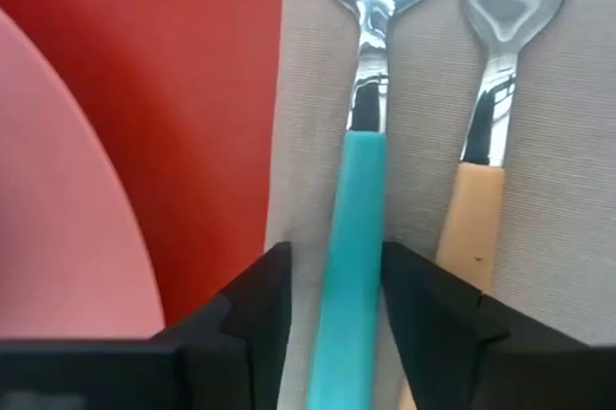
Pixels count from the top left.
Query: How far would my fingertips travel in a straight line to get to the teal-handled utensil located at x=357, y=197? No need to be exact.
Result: Around 2 cm, I'd say.
